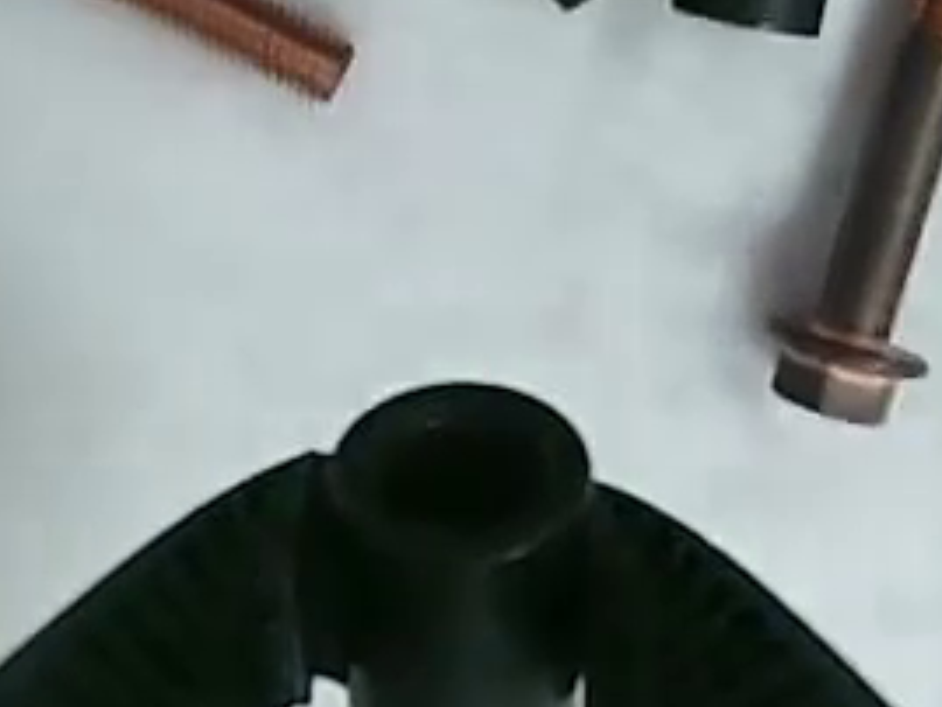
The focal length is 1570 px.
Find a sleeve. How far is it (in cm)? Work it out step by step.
Location: (453, 684)
Edge pixels: (348, 623), (572, 623)
Span in the image = 572 - 348 = 224 px
Real span ≈ 1.7 cm
Depth = focal length · real span / span in the image = 1570 · 1.7 / 224 = 11.9 cm
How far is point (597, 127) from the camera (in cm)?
19.7
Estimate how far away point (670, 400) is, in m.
0.205
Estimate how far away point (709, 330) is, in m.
0.203
